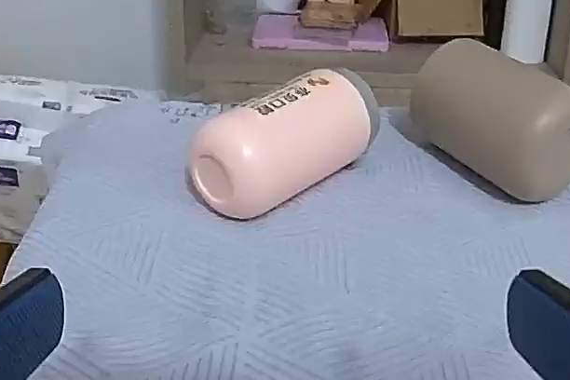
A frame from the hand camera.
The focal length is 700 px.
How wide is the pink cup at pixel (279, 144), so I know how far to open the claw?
6.0 cm
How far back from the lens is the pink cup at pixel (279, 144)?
37.6 cm
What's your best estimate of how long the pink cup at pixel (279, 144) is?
12.3 cm
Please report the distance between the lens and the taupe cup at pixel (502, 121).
39.1 cm
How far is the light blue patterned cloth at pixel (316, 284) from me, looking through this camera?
33.8 cm
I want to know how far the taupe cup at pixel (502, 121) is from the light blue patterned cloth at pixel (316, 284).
14.7 cm
